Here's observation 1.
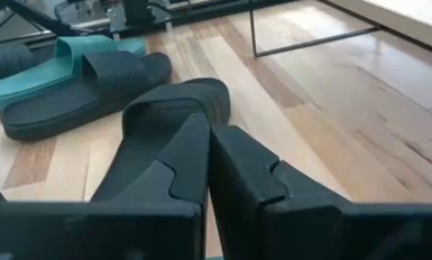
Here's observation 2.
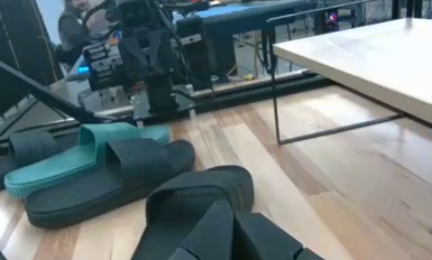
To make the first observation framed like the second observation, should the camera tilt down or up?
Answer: up
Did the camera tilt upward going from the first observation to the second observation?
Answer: yes
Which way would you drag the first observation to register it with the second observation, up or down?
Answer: down
